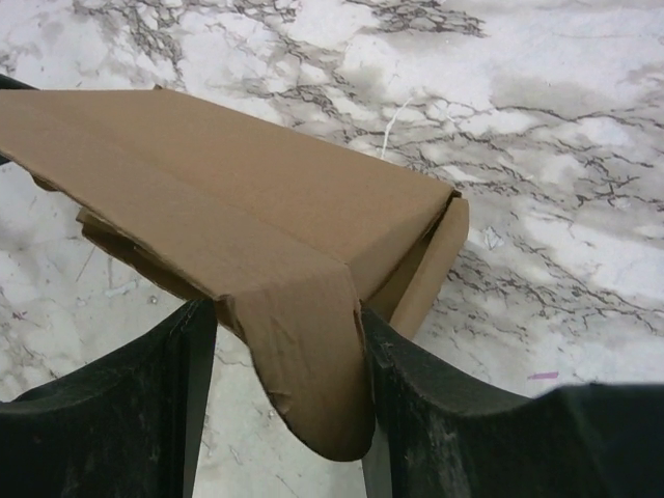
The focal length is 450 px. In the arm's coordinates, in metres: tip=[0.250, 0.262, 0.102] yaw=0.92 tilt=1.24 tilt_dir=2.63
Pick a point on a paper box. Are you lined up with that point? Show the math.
Paper box: at (228, 248)
Going straight down, the gripper lands at: (278, 308)
Gap right in the picture ≈ 0.005 m (measured parallel to the ground, though from here the point appears left of the landing spot)
Gap up in the picture ≈ 0.007 m
Picture right, in the arm's axes = (cos(yaw), sin(yaw)) = (cos(0.92), sin(0.92)) = (0.606, 0.796)
Picture up, in the arm's axes = (-sin(yaw), cos(yaw)) = (-0.796, 0.606)
Move = gap right × picture right + gap up × picture up = 0.005 × (0.606, 0.796) + 0.007 × (-0.796, 0.606) = (-0.003, 0.008) m
Goal = tip + move = (0.250, 0.262) + (-0.003, 0.008) = (0.247, 0.270) m
Distance to move = √((-0.003)² + 0.008²) = 0.009 m
Lined up (within 0.02 m)? 0.009 < 0.02, so yes
